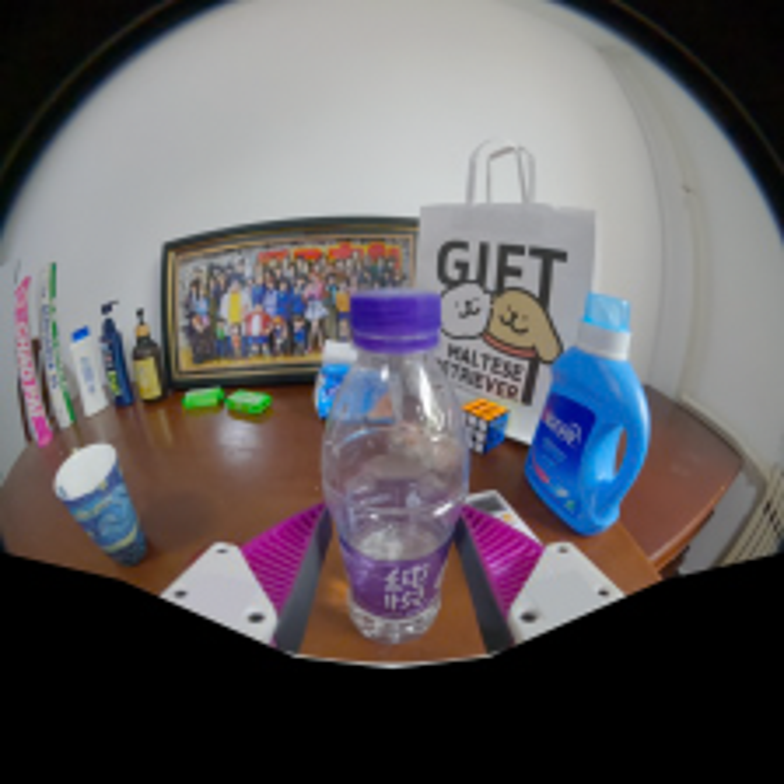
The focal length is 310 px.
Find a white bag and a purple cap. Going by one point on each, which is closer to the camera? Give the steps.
White bag: at (512, 281), depth ~ 37.5 cm
Purple cap: at (400, 320), depth ~ 9.2 cm
Comparison: 9.2 < 37.5
Answer: purple cap
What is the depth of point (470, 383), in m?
0.468
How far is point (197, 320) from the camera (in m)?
0.549
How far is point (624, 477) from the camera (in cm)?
21.7
